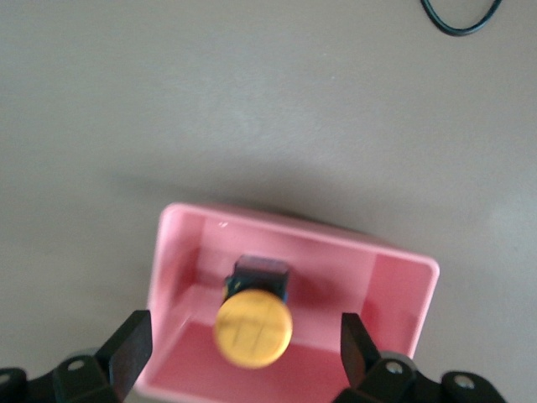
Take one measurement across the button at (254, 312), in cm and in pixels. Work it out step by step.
Physical size ≈ 3.6 cm
Edge pixels: (221, 305), (292, 320)
Apparent size = √((292 − 221)² + (320 − 305)²) = 73 px
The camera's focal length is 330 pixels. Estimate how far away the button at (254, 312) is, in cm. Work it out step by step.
Distance from the camera = focal length × physical size ÷ apparent size = 330 × 3.6 ÷ 73 = 16.3 cm
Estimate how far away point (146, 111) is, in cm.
22.5
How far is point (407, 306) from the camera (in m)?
0.184
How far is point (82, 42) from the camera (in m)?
0.219
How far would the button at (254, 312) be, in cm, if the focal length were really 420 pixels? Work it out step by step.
Distance from the camera = focal length × physical size ÷ apparent size = 420 × 3.6 ÷ 73 = 20.7 cm
